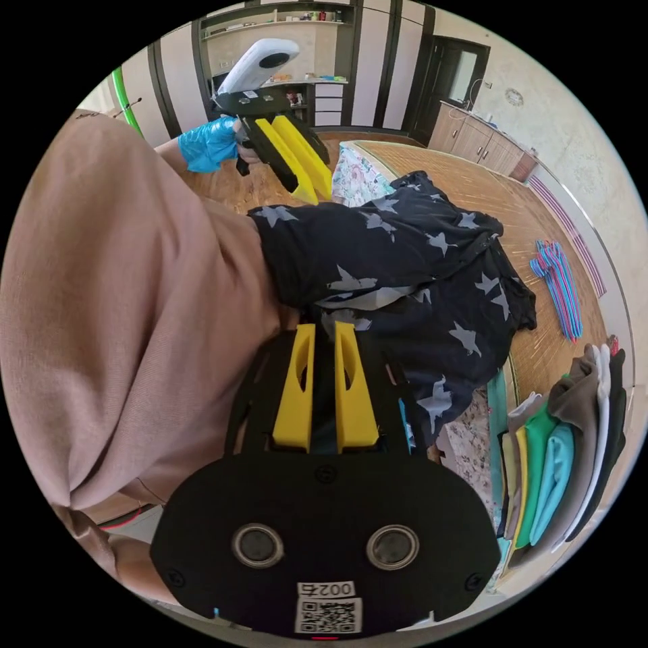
- Let me know the depth of the spot at (387, 256). In cm, please.
- Roughly 41.4 centimeters
- Is the gap between the camera and the shirt at (418, 271) smaller than 30 centimeters? Write 1 for yes and 0 for no.
- 0
- Depth order question: does the spot at (266, 324) come after the spot at (280, 284) going away from the camera? Write 1 for yes and 0 for no.
- 0
- Check which of the spot at (451, 225) and the spot at (251, 181) is farther from the camera.
- The spot at (251, 181)
